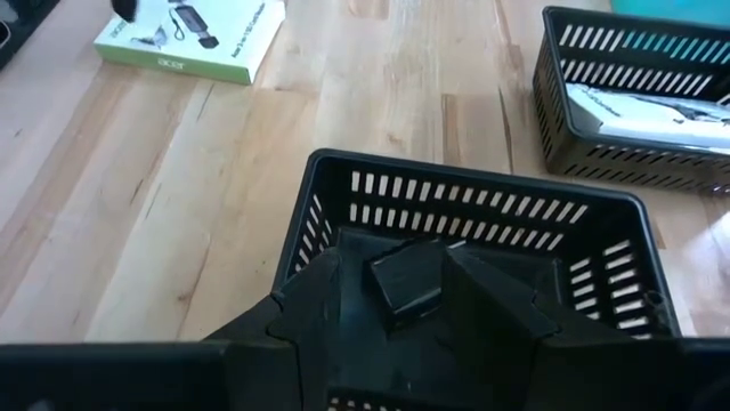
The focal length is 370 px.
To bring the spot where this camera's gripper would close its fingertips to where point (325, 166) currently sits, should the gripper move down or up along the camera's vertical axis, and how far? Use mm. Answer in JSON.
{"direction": "up", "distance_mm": 37}

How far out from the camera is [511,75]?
28.8cm

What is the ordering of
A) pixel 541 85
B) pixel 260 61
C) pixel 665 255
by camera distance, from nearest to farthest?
pixel 665 255
pixel 541 85
pixel 260 61

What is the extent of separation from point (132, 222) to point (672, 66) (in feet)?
1.215

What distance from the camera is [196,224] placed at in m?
0.214

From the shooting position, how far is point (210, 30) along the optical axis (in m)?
0.277

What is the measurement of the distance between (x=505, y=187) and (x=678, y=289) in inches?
4.91

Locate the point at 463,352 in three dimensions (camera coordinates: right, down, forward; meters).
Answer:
(0.024, 0.036, 0.091)

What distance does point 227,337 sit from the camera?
0.060 metres

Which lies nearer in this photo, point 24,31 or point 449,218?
point 449,218

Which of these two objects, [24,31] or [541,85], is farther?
[24,31]

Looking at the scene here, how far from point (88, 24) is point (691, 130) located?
16.60 inches

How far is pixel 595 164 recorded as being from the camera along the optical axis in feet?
0.738

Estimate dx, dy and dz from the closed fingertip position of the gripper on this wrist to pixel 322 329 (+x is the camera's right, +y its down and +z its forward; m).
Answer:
(-0.019, 0.007, -0.031)

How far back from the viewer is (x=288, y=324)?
0.065m

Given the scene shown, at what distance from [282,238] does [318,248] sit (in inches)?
1.25

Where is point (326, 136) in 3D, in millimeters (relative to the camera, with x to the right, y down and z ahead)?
(-25, -45, 250)

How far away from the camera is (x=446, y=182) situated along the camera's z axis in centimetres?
17.6

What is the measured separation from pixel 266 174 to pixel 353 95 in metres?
0.088

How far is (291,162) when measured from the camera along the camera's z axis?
0.238 metres

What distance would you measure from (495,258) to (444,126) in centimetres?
9.9

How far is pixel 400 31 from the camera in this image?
31.0 centimetres

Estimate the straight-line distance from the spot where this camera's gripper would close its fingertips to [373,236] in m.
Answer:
0.101

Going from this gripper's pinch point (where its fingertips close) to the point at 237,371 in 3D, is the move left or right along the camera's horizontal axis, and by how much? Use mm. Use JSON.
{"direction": "left", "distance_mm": 24}

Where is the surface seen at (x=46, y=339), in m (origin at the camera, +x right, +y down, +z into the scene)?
(-0.153, 0.065, 0.179)

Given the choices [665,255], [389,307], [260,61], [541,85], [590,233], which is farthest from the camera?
[260,61]

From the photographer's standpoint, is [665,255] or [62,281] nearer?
[62,281]
